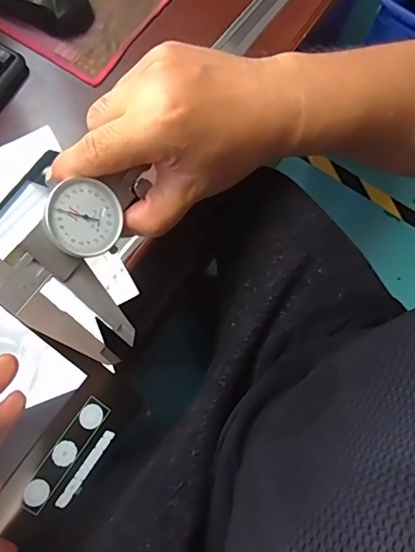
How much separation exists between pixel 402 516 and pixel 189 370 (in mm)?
832

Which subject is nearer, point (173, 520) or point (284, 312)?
point (173, 520)

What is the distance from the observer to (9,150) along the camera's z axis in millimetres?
491

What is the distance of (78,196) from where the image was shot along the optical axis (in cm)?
25.5

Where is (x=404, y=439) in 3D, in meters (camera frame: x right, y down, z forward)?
(0.114, 0.096, 0.292)

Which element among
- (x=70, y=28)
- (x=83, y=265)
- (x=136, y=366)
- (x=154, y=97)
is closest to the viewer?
(x=154, y=97)

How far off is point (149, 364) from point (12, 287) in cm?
83.7

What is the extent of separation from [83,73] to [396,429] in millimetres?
458

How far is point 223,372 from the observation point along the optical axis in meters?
0.548

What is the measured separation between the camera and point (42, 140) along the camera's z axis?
49.4 cm

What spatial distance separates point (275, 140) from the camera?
269 millimetres

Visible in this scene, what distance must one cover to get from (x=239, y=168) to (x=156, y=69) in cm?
7.0

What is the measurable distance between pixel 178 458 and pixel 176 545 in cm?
8.1

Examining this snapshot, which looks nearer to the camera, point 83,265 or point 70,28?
point 83,265

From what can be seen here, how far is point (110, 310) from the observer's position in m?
0.274

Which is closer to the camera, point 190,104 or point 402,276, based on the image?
point 190,104

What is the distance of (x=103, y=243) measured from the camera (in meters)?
0.263

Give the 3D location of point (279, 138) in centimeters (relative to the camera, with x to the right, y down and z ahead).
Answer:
(3.8, -7.5, 26.9)

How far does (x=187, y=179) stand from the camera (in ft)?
0.885

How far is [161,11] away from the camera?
1.781 feet

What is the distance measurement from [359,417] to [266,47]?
1.636 ft

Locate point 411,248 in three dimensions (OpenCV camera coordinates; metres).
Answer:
(0.473, -0.065, 1.174)

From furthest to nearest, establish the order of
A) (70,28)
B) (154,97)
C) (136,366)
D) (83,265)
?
(136,366)
(70,28)
(83,265)
(154,97)
